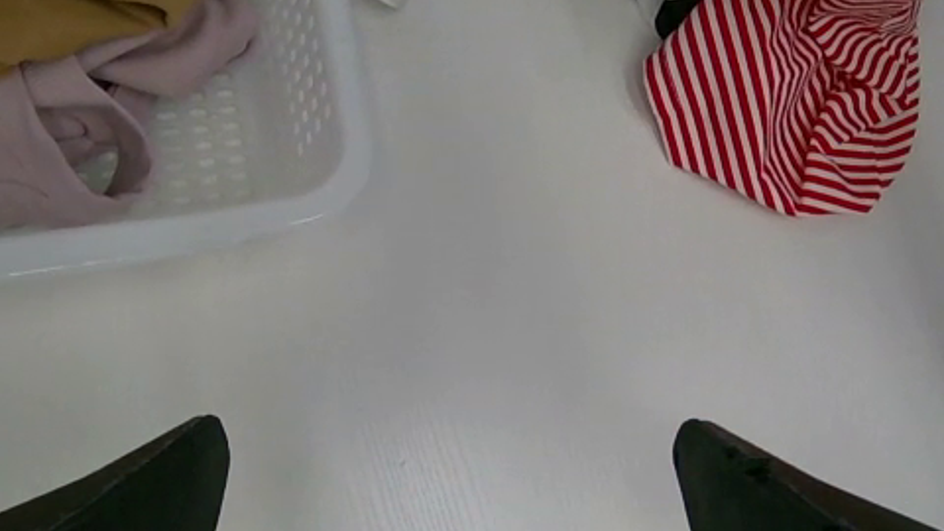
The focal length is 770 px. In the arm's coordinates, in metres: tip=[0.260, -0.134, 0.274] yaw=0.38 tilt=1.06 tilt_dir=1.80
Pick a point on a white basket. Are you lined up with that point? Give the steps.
White basket: at (264, 152)
Spot straight below the gripper: (328, 459)
Offset right in the image ≈ -0.041 m
Offset up in the image ≈ 0.161 m
Image right, in the arm's axes = (cos(yaw), sin(yaw)) = (cos(0.38), sin(0.38)) = (0.929, 0.371)
Image up, in the arm's axes = (-sin(yaw), cos(yaw)) = (-0.371, 0.929)
Move = offset right × image right + offset up × image up = -0.041 × (0.929, 0.371) + 0.161 × (-0.371, 0.929) = (-0.098, 0.134) m
Target = tip + move = (0.260, -0.134) + (-0.098, 0.134) = (0.162, 0.000) m
Length of the move = √((-0.098)² + 0.134²) = 0.166 m
Lined up (within 0.02 m)? 0.166 ≥ 0.02, so no
